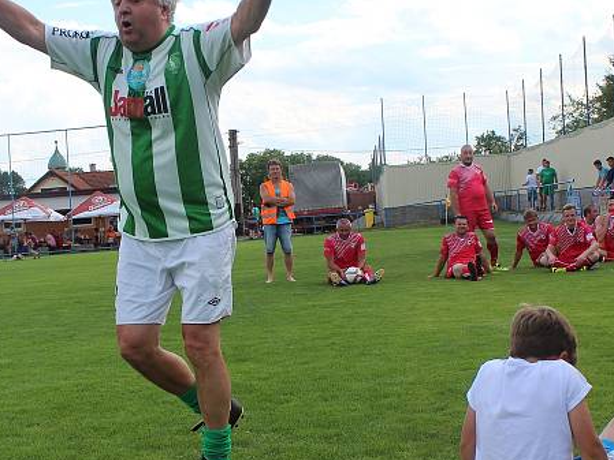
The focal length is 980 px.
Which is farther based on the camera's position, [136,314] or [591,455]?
[136,314]

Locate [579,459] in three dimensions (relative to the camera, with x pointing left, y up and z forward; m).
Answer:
(-1.11, -0.93, 3.94)

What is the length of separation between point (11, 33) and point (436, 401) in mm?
3178

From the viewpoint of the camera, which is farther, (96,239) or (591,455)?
(96,239)

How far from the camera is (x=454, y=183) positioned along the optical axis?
15.4 m

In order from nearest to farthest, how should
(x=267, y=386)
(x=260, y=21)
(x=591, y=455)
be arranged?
(x=591, y=455) → (x=260, y=21) → (x=267, y=386)

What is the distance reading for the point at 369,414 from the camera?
18.5 feet

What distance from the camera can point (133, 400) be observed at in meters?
6.45

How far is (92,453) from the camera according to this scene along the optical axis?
5.05 metres

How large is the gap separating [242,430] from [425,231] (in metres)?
30.8

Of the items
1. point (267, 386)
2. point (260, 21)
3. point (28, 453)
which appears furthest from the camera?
point (267, 386)

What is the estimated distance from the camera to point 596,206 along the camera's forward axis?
23.7 meters

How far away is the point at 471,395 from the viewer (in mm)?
3638

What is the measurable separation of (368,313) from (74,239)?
40.2 m

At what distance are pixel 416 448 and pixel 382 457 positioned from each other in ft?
0.75

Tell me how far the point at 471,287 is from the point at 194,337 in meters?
9.20

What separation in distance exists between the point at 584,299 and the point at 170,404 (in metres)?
6.18

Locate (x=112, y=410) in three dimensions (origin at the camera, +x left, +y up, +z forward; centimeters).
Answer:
(124, -115, 617)

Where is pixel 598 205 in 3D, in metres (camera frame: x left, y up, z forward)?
(-7.01, 0.59, 23.63)

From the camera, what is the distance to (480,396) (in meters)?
3.58

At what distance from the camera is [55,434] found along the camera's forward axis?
555cm

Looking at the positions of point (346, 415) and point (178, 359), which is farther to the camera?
point (346, 415)

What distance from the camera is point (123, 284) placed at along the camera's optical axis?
14.7ft
